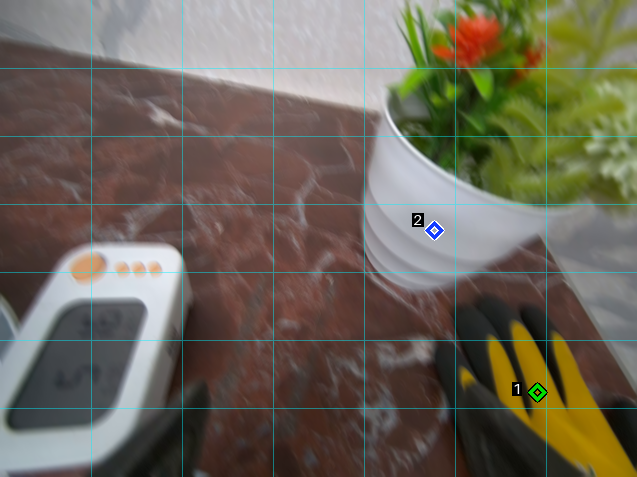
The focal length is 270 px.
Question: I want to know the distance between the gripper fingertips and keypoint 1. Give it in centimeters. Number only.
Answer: 15.5

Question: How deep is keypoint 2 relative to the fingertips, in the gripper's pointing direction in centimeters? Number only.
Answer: 7.9

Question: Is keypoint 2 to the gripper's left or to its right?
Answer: right

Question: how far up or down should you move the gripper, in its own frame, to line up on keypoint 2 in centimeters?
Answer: up by 2.3

